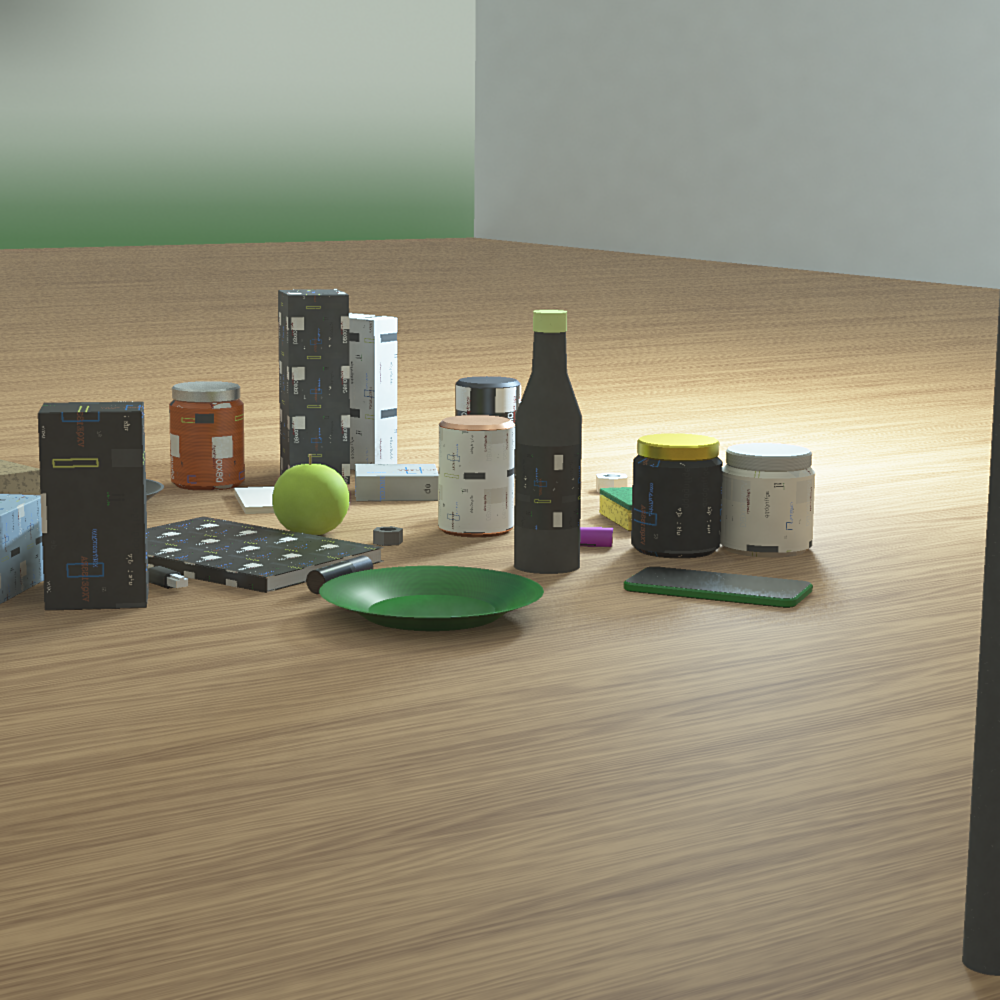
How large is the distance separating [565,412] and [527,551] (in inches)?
5.09

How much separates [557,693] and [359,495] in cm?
73.7

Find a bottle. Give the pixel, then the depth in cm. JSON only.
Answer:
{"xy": [548, 457], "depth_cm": 172.3}

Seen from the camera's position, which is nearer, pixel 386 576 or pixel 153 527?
pixel 386 576

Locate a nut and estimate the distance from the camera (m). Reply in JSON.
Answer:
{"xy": [388, 536], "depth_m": 1.852}

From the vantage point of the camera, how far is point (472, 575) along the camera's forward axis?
1662 millimetres

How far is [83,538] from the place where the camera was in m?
1.59

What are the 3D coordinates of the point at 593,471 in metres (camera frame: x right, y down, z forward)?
(0.108, -0.033, 2.268)

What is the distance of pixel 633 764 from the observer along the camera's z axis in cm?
122.1

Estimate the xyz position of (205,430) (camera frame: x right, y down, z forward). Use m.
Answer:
(-0.317, -0.075, 2.108)

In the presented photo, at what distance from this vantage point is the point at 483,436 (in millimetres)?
1874

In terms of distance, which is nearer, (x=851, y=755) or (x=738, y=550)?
(x=851, y=755)

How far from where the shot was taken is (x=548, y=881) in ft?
3.38

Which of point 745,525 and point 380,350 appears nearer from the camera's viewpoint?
point 745,525

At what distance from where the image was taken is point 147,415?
2.68m

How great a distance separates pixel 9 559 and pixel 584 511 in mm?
640

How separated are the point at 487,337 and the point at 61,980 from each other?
2.87 m

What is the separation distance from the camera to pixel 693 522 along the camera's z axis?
1800 mm

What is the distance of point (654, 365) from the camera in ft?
10.82
